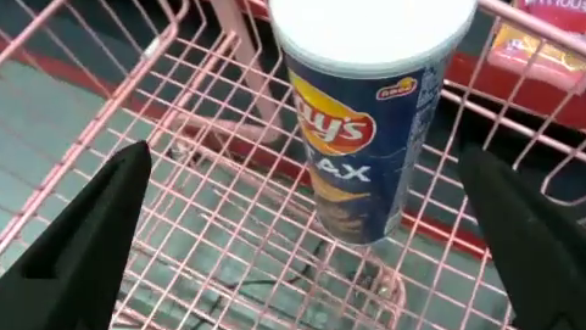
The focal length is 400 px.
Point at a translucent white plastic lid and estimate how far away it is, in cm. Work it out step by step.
Position in the image: (373, 5)
Edges: (271, 13), (473, 13)
Apparent size = 473 - 271 = 202 px
Real size ≈ 6.3 cm
Distance = focal length × real size / apparent size = 400 × 6.3 / 202 = 12.5 cm
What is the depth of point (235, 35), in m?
0.407
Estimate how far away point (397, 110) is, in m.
0.141
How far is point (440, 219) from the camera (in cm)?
79.8
